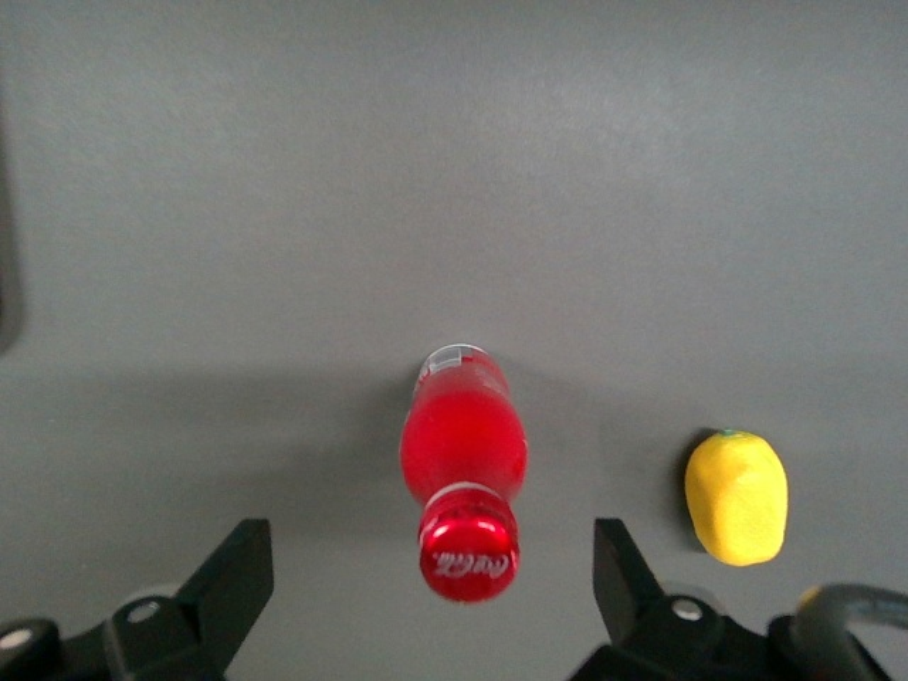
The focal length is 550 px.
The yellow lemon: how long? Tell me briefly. About 76 mm, I think.
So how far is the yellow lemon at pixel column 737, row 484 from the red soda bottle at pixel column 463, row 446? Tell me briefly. My estimate is 196 mm.
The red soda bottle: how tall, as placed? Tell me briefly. It stands 185 mm high.
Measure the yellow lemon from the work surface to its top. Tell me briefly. Its top is 42 mm up.
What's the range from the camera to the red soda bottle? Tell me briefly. Close to 185 mm.
